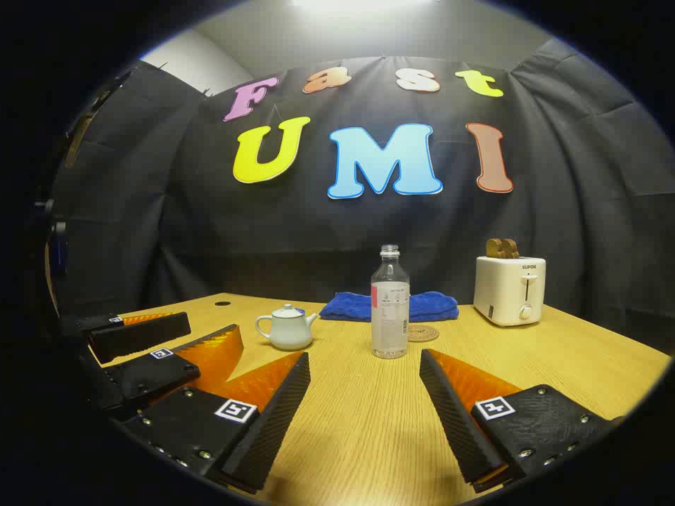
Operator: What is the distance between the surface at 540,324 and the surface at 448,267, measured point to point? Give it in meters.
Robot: Straight line: 0.323 meters.
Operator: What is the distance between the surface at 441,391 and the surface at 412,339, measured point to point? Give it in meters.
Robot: Straight line: 0.299 meters.
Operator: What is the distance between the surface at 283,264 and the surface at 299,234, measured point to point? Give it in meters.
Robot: Straight line: 0.121 meters.
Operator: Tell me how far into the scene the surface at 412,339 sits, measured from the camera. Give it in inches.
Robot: 14.0 inches or so.
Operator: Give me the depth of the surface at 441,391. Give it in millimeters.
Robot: I'd say 84 millimeters.
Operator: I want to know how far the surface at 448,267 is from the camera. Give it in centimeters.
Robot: 57.9 centimeters or so.
